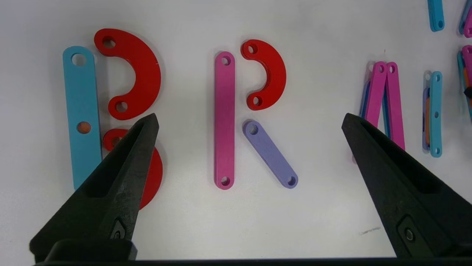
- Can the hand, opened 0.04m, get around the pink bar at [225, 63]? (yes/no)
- yes
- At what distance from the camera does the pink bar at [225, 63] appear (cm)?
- About 22.8cm from the camera.
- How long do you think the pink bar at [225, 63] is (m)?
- That's around 0.130m.
